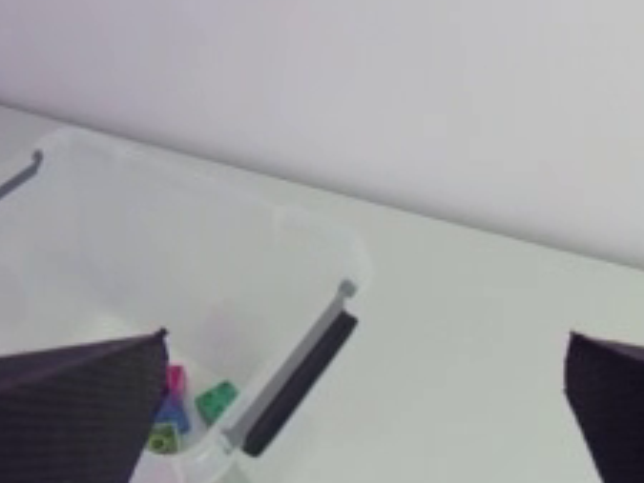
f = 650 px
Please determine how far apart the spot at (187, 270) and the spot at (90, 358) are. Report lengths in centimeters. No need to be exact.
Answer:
41 cm.
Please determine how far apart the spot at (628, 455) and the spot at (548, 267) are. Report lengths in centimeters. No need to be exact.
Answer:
56 cm.
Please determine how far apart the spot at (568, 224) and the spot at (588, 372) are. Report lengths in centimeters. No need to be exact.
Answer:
57 cm.
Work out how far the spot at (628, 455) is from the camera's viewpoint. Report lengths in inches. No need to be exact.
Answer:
3 in.
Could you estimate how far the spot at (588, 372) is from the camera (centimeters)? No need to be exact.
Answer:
10 cm.
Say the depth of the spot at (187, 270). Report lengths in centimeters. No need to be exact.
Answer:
48 cm.
